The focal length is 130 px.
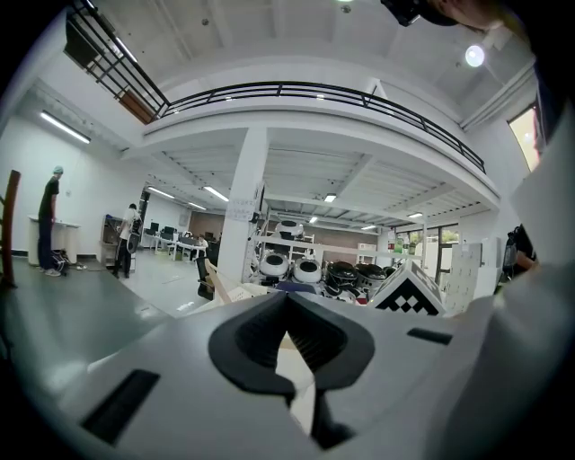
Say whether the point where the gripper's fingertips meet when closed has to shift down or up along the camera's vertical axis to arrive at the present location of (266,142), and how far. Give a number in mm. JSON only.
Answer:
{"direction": "up", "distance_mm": 1032}

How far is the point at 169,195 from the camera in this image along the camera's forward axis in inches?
146.05

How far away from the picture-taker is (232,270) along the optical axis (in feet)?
3.900

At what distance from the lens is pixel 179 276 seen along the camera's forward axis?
3.076 metres

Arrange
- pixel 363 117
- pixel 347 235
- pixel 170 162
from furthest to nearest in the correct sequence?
pixel 347 235 → pixel 170 162 → pixel 363 117

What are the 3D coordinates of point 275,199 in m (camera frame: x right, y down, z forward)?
(-0.115, -0.293, 1.384)

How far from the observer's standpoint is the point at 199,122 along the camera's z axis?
1361 millimetres

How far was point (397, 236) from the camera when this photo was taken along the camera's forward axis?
1.259 m

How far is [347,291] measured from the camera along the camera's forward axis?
1.163 metres

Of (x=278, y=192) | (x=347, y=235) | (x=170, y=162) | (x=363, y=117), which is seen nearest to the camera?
(x=363, y=117)

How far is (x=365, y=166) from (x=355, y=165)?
33.8 cm

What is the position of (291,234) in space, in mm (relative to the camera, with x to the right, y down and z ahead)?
(51, 59, 1328)

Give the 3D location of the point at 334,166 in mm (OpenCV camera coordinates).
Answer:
(878, -1121, 2265)

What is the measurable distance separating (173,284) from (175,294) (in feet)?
1.765

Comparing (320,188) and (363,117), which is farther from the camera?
(320,188)

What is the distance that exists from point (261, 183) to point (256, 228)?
0.464m

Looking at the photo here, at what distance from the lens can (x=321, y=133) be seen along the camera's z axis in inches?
50.82

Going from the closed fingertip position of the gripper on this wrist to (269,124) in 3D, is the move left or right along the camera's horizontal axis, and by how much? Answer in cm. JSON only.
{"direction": "left", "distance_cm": 20.2}

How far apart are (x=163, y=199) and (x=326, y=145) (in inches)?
219.18

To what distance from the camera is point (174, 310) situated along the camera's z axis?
164.5cm

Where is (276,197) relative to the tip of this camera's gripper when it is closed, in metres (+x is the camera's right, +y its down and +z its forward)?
(-0.109, -0.363, 1.221)

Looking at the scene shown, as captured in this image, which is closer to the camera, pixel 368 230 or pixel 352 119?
pixel 352 119

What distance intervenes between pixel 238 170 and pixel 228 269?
3.195ft

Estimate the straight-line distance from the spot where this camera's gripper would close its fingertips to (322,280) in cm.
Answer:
138.9

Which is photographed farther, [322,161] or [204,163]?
[204,163]

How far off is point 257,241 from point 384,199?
143.30 inches

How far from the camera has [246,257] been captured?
126.1cm
